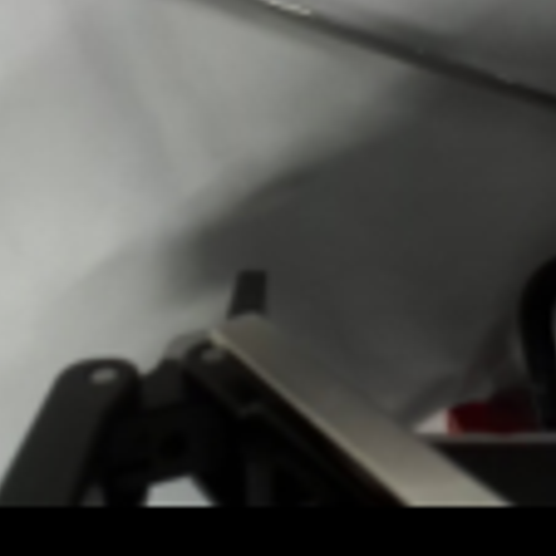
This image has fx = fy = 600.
[request] From this vantage point, how far off is pixel (361, 189)? Measure in inches.
[reply] 6.7in
[request] Tell me how far into the scene pixel (115, 41) sits, measured from the camera. Measure in inches.
[reply] 6.0in
[request] What's the depth of pixel (218, 7) in this frame? Measure in inches.
[reply] 5.9in
[request] Which is closer to where the photo was taken from, pixel (41, 159) or pixel (376, 430)?
[reply] pixel (376, 430)
[request] Estimate the distance from the camera to pixel (327, 386). Measure in inches.
[reply] 3.8in
[request] For this image, determine the depth of pixel (396, 12). Measure in inches.
[reply] 5.9in
